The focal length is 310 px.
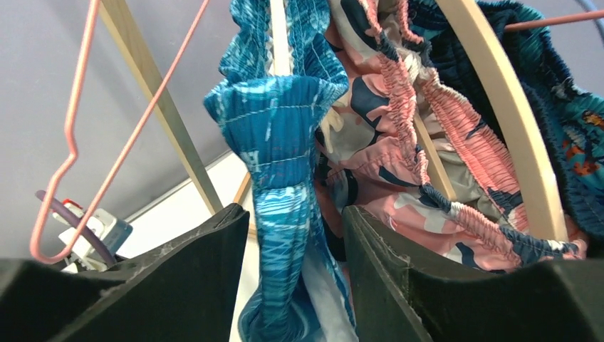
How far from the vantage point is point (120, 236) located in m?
0.302

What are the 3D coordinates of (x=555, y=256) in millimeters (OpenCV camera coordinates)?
(125, 42, 148)

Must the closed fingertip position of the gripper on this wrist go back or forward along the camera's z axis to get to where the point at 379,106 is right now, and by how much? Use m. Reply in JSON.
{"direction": "forward", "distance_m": 0.092}

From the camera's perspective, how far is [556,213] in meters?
0.152

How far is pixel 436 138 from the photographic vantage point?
25.5 centimetres

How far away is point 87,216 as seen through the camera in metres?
0.277

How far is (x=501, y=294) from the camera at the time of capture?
40mm

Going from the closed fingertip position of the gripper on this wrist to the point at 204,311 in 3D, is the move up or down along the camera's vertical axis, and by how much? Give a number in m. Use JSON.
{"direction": "down", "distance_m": 0.021}

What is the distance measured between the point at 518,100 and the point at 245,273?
51.4cm

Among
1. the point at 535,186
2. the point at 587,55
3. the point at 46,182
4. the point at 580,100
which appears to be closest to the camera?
the point at 535,186

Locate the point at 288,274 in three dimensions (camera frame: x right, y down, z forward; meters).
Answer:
(-0.004, 0.037, 0.109)

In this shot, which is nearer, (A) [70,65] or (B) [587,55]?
(B) [587,55]

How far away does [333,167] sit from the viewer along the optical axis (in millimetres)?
365

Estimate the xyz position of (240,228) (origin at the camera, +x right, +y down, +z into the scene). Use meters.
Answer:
(-0.026, 0.026, 0.134)

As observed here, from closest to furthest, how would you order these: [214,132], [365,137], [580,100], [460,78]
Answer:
[580,100]
[460,78]
[365,137]
[214,132]

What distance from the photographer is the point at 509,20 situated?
214mm

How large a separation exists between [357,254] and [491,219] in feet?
0.473

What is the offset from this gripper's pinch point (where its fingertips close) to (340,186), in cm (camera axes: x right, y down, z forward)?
(5.1, 0.2, 21.8)

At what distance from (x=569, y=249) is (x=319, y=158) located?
0.853 feet

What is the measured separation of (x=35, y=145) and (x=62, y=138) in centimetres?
3.5

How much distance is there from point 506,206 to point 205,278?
197 mm

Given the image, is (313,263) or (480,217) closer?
(313,263)

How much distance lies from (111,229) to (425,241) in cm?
28.1

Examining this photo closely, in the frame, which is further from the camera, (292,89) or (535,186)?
(535,186)

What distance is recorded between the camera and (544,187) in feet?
0.505

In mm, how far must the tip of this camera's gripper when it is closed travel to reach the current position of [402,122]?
115

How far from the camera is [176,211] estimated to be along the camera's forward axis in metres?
0.650
